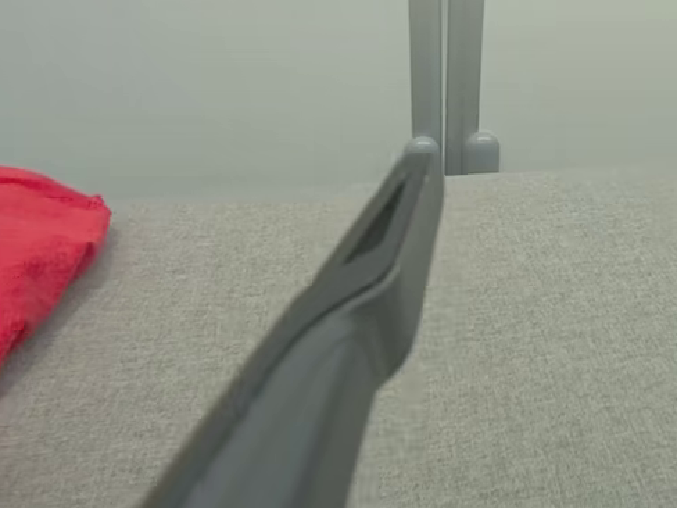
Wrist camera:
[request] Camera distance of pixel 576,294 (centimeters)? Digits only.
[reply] 31.3
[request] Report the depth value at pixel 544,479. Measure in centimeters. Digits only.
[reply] 23.9
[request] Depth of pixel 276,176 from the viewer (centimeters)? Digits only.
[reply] 76.5
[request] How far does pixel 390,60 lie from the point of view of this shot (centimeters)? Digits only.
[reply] 69.7
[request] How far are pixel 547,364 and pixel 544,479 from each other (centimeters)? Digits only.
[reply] 5.3
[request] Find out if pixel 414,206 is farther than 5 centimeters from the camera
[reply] Yes.
